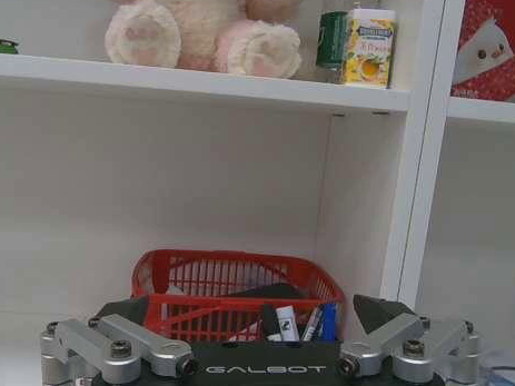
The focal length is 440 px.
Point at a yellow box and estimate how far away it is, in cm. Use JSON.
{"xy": [369, 46], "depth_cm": 43.1}
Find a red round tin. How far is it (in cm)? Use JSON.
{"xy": [504, 19], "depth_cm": 55.2}
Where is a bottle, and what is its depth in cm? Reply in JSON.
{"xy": [337, 7], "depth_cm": 47.2}
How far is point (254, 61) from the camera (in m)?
0.422
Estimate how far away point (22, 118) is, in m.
0.603
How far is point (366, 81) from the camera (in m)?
0.437
